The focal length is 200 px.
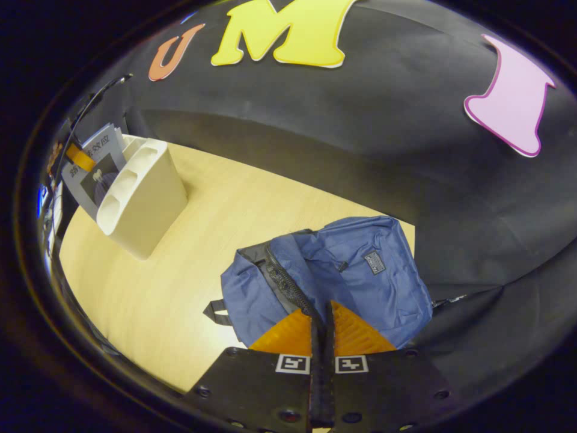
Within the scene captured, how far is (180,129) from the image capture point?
0.501 m

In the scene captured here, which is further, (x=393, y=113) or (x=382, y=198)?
(x=382, y=198)

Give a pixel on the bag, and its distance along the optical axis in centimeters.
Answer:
(330,276), 31.3 centimeters

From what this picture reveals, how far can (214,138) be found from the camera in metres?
0.495

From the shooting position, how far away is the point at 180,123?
18.83 inches

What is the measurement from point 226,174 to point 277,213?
0.208 metres

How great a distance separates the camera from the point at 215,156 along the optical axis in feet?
1.829

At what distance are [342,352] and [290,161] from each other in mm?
442

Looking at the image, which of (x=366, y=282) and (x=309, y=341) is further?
(x=366, y=282)

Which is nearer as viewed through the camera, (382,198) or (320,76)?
(320,76)

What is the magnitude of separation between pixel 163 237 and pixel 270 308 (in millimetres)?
316

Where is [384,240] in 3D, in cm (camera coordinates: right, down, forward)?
(18.0, 5.2, 32.7)

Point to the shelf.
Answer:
[140,192]

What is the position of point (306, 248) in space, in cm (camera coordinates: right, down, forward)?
(3.2, 6.5, 34.2)

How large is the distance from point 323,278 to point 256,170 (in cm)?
37.2

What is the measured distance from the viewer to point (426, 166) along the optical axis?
284mm

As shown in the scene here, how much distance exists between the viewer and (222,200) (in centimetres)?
46.0

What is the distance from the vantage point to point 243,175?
20.15 inches

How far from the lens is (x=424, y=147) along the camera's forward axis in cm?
25.8
